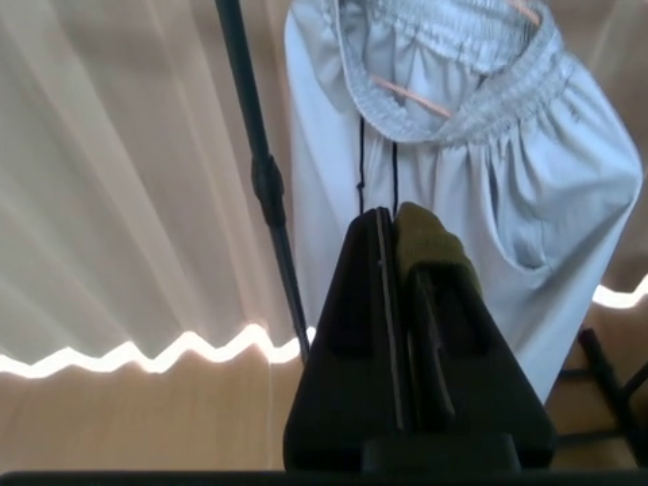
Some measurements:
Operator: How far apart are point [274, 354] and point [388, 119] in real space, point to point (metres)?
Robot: Estimated: 0.925m.
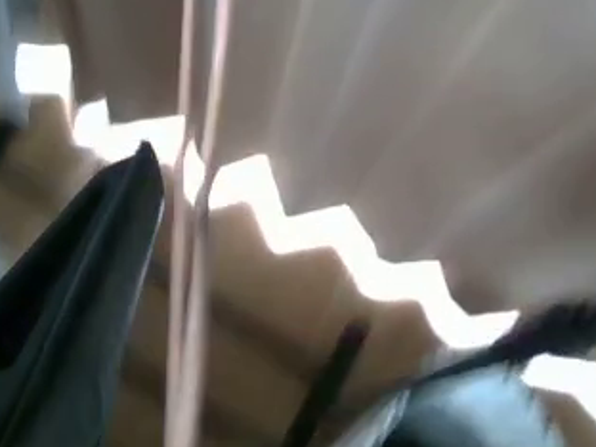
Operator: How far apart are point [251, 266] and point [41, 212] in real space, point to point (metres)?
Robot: Estimated: 0.362m.
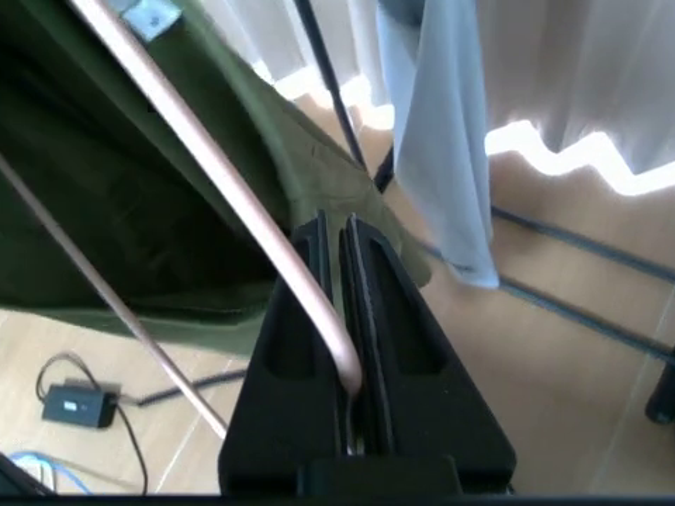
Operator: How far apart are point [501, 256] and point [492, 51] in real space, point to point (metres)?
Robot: Estimated: 0.421m.
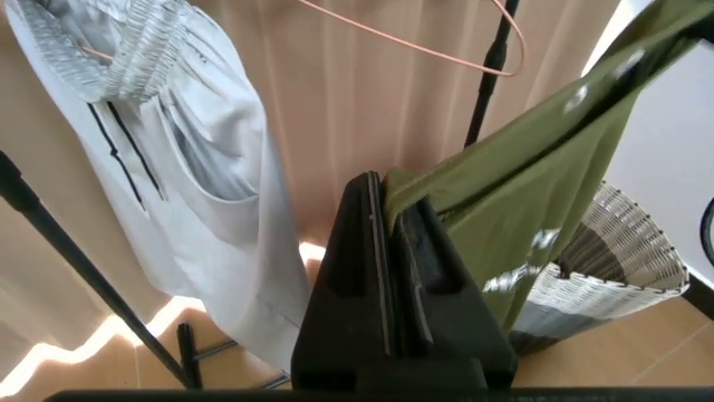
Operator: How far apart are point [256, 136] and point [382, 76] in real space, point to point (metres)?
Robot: Estimated: 0.599m.
